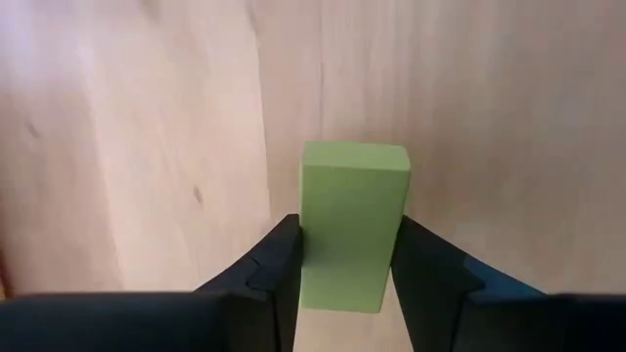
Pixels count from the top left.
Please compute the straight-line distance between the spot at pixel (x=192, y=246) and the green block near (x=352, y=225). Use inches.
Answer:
4.1in
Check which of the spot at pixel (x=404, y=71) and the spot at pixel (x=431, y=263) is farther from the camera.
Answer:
The spot at pixel (x=404, y=71)
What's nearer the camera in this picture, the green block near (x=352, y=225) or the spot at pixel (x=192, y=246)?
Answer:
The green block near (x=352, y=225)
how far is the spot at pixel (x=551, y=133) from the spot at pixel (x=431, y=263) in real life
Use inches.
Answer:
3.3in
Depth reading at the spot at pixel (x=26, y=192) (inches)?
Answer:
7.1in
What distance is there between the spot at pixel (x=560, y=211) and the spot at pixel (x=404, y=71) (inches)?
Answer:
3.2in
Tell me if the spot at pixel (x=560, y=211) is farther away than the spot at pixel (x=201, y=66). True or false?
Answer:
False
